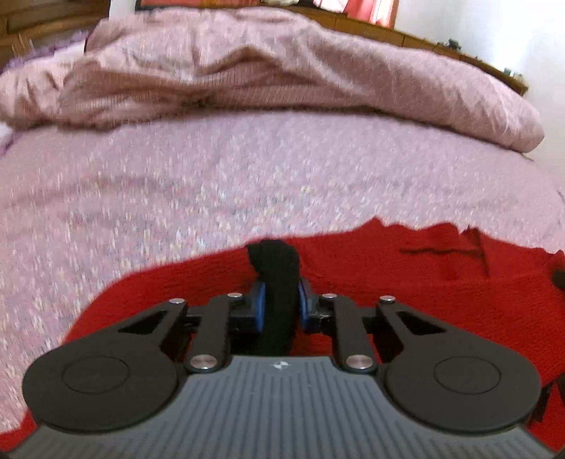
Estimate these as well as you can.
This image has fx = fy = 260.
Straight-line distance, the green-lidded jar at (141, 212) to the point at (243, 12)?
There isn't a green-lidded jar in this view.
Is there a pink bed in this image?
yes
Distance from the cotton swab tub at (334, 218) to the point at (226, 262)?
This image doesn't seem to have a cotton swab tub in it.
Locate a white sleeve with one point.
The camera can't see the white sleeve from here.
